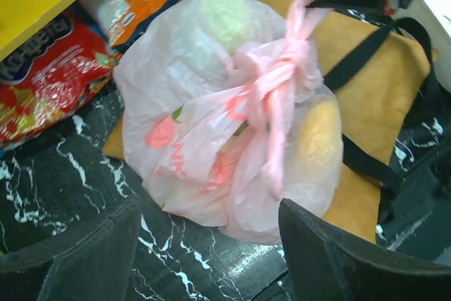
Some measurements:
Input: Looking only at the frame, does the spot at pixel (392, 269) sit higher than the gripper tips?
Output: No.
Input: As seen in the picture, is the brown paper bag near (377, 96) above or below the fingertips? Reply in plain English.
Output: In the picture, the brown paper bag near (377, 96) is above the fingertips.
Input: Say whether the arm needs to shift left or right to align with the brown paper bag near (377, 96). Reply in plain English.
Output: Relative to the gripper, the brown paper bag near (377, 96) is on the right.
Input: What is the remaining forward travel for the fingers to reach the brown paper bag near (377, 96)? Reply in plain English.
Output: The fingertips would draw even with the brown paper bag near (377, 96) after a forward move of 27.2 cm.
